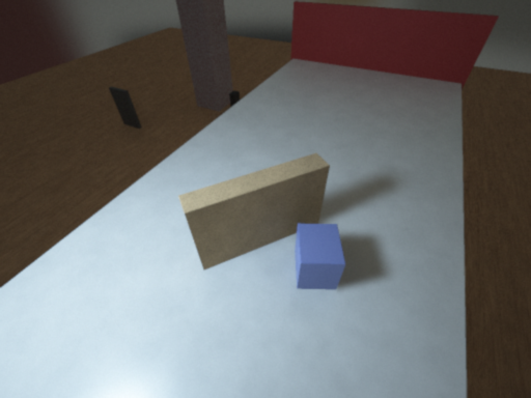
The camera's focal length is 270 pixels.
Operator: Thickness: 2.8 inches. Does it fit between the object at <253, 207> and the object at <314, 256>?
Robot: No.
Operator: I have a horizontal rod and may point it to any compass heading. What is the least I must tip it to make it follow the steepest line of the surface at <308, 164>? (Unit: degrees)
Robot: 0 deg.
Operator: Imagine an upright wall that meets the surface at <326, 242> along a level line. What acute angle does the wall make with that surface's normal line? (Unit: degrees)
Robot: 0 deg.
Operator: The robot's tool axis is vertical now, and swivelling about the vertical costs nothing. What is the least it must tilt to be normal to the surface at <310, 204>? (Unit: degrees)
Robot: 90 deg.
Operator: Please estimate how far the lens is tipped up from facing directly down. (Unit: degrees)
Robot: 45 deg.
